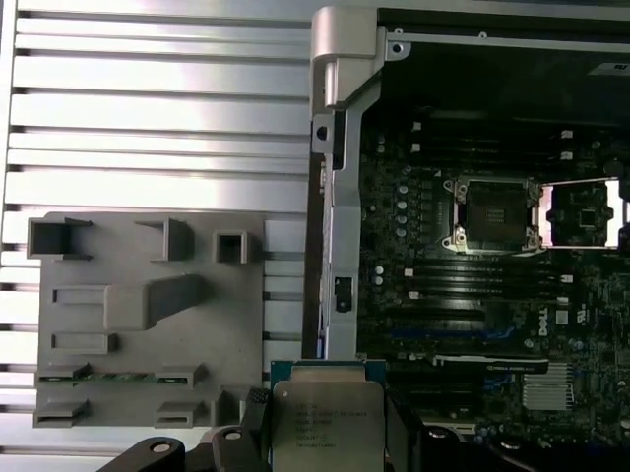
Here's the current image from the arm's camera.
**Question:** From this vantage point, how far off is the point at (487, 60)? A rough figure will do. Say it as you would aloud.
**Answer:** twenty-five centimetres

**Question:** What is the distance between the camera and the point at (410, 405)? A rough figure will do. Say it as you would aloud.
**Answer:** thirty-six centimetres

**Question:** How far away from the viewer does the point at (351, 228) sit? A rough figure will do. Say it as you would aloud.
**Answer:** twenty-two centimetres

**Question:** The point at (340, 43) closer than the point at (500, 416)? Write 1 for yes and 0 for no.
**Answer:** 1

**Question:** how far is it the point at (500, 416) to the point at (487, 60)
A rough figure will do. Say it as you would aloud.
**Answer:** thirty-one centimetres

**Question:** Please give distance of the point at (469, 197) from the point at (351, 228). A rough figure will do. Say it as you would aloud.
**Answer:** twenty centimetres

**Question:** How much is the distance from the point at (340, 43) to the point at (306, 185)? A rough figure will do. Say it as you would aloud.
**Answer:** eighteen centimetres

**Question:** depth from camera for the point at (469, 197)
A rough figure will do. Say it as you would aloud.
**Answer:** thirty-seven centimetres

